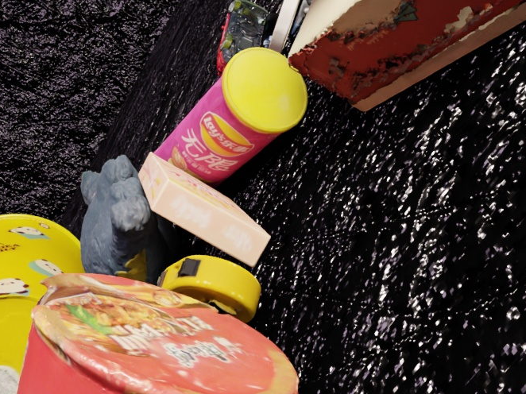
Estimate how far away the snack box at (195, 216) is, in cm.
56.4
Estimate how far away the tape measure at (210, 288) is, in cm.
45.7
